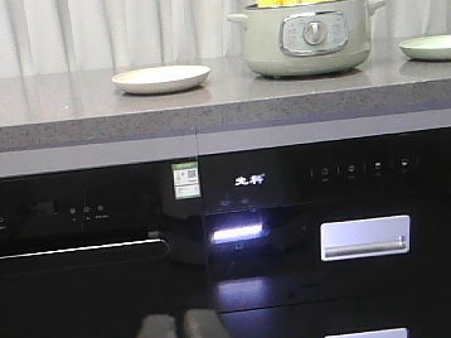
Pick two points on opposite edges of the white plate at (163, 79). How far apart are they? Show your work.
Actual size ≈ 17.3 cm
Edge pixels: (115, 84), (207, 75)
Size in pixels = √((207 − 115)² + (84 − 75)²) = 92 px
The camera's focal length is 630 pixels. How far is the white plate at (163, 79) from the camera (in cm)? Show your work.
Distance = focal length × actual size / size in pixels = 630 × 17.3 / 92 = 118.5 cm
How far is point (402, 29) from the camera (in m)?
1.653
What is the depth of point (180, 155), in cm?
107.8
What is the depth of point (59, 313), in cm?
115.6
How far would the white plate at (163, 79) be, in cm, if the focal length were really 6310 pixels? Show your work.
Distance = focal length × actual size / size in pixels = 6310 × 17.3 / 92 = 1186.6 cm
